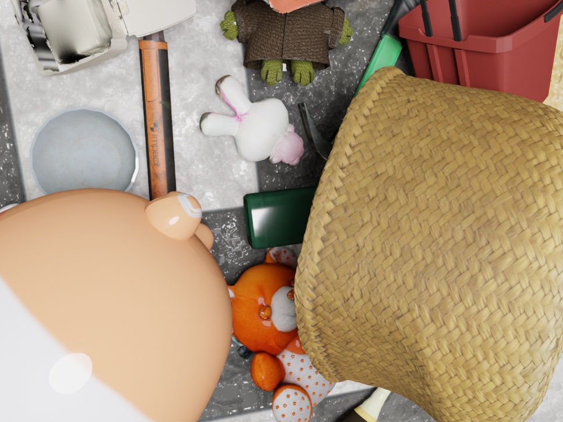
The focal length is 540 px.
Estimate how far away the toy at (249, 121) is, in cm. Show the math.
Edges: (203, 114), (299, 162)
True size ≈ 11.9 cm
Apparent size = sqrt((299 - 203)^2 + (162 - 114)^2) = 107 px
Distance = focal length * true size / apparent size = 540 * 11.9 / 107 = 60.1 cm
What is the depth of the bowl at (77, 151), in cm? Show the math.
Edges: (30, 152), (136, 152)
True size ≈ 11.1 cm
Apparent size = 136 - 30 = 106 px
Distance = focal length * true size / apparent size = 540 * 11.1 / 106 = 56.5 cm
